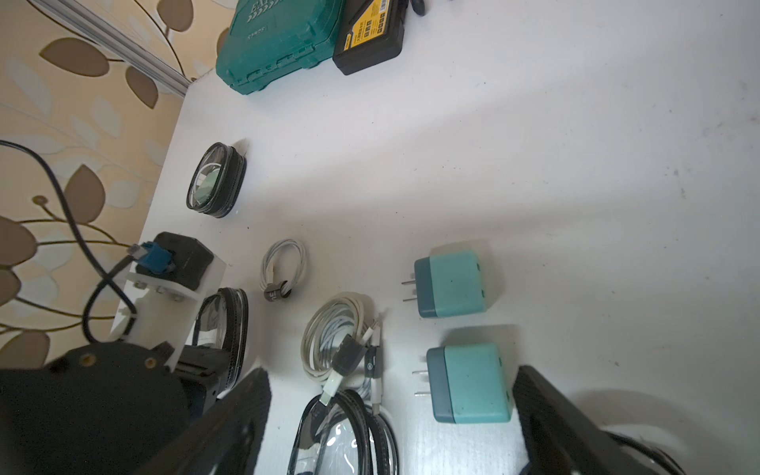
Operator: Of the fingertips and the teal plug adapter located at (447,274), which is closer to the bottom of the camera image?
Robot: the fingertips
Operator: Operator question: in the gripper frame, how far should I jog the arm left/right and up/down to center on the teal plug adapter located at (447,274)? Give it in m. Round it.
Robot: right by 0.04, down by 0.02
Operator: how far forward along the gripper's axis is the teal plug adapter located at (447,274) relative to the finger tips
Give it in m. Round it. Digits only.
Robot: 0.10
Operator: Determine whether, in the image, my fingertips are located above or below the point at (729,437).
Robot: above
